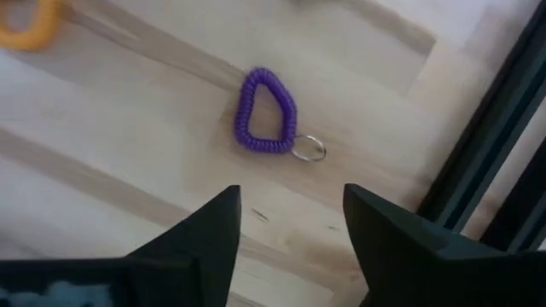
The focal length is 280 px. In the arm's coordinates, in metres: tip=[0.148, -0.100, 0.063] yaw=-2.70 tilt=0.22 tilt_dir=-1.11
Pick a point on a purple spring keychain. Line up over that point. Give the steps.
Purple spring keychain: pixel (265, 112)
Where the gripper would land: (288, 162)
Offset right in the image: about -0.015 m
Offset up in the image: about 0.032 m
Image right, in the arm's axes = (cos(yaw), sin(yaw)) = (cos(-2.70), sin(-2.70)) = (-0.904, -0.427)
Image up, in the arm's axes = (-sin(yaw), cos(yaw)) = (0.427, -0.904)
Move = offset right * image right + offset up * image up = -0.015 * (-0.904, -0.427) + 0.032 * (0.427, -0.904) = (0.027, -0.023) m
Goal = tip + move = (0.148, -0.100) + (0.027, -0.023) = (0.175, -0.123) m
Distance to move = sqrt(0.027^2 + (-0.023)^2) = 0.035 m
Lined up already (within 0.02 m)? 0.035 >= 0.02, so no
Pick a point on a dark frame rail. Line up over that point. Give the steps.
Dark frame rail: pixel (486, 128)
Where the gripper would land: (288, 162)
Offset right in the image: about 0.128 m
Offset up in the image: about 0.023 m
Image right, in the arm's axes = (cos(yaw), sin(yaw)) = (cos(-2.70), sin(-2.70)) = (-0.904, -0.427)
Image up, in the arm's axes = (-sin(yaw), cos(yaw)) = (0.427, -0.904)
Move = offset right * image right + offset up * image up = 0.128 * (-0.904, -0.427) + 0.023 * (0.427, -0.904) = (-0.106, -0.075) m
Goal = tip + move = (0.148, -0.100) + (-0.106, -0.075) = (0.042, -0.175) m
Distance to move = sqrt((-0.106)^2 + (-0.075)^2) = 0.130 m
Lined up already (within 0.02 m)? 0.130 >= 0.02, so no
